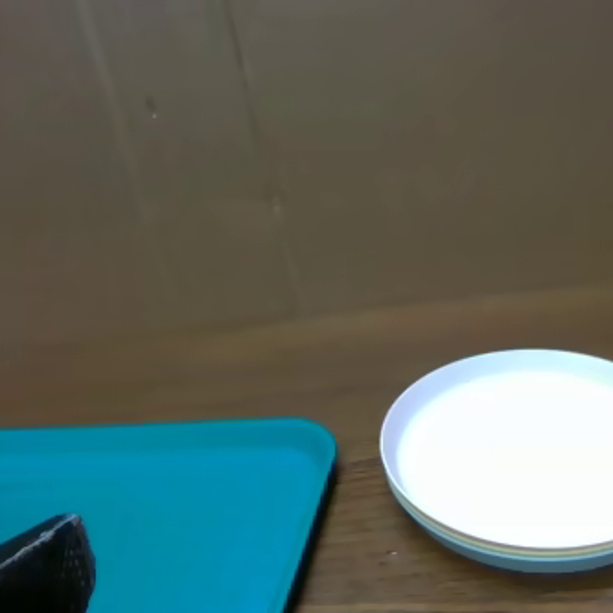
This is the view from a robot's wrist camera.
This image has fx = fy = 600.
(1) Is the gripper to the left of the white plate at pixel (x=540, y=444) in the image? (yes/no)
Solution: Yes.
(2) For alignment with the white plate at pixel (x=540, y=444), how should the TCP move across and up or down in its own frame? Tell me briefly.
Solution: Move 10.5 centimeters to the right and 15.5 centimeters down.
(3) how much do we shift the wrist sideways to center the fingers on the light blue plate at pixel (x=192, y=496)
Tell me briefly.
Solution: 12.5 centimeters to the left.
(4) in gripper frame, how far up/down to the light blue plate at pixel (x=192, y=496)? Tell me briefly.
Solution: It's 20.1 centimeters down.
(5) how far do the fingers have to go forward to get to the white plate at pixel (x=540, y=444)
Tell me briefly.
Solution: About 24.6 centimeters, forward only.
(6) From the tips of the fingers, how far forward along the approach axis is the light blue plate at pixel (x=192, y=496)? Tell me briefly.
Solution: The light blue plate at pixel (x=192, y=496) is 25.0 centimeters ahead.
